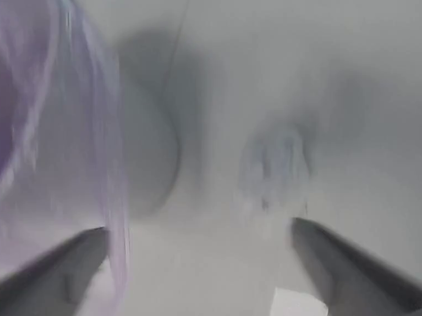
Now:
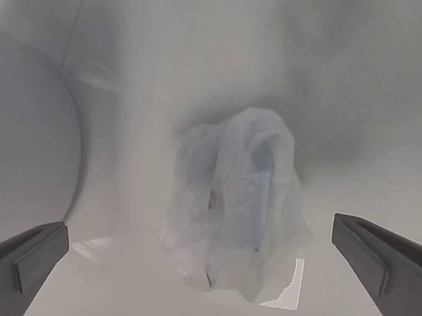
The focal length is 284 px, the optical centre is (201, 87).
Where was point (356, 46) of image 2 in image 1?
[347, 95]
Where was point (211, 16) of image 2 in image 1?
[260, 74]
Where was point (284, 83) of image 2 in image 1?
[304, 115]
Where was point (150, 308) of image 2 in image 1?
[220, 250]
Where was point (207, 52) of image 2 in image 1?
[258, 96]
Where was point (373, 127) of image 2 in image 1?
[354, 141]
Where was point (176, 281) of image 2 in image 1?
[238, 231]
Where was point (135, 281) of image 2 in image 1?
[211, 234]
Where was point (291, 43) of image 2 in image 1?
[308, 92]
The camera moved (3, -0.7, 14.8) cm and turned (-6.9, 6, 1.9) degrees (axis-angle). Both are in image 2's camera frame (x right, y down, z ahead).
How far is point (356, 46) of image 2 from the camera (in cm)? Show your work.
Same point in image 1: (347, 95)
Lens distortion: too large to triangulate
Depth by eye ≈ 18.3 cm
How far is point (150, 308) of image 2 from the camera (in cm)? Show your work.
Same point in image 1: (220, 250)
Lens distortion: too large to triangulate
Depth by eye ≈ 16.7 cm
